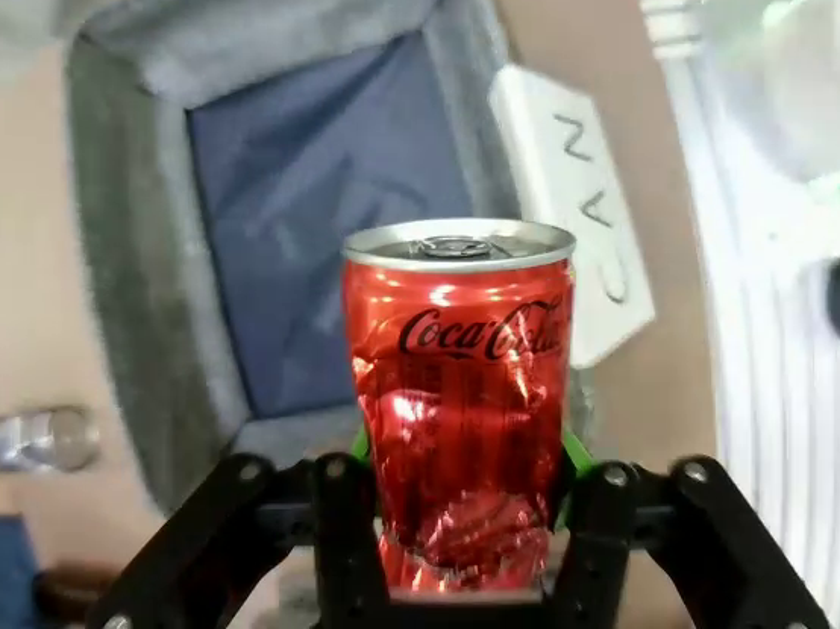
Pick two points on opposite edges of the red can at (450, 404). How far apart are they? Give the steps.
True size ≈ 4.1 cm
Opposite edges: (361, 404), (561, 404)
Size in pixels = 561 - 361 = 200 px
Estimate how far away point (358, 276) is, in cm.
10.6
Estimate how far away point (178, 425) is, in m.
0.280
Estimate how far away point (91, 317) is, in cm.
24.0
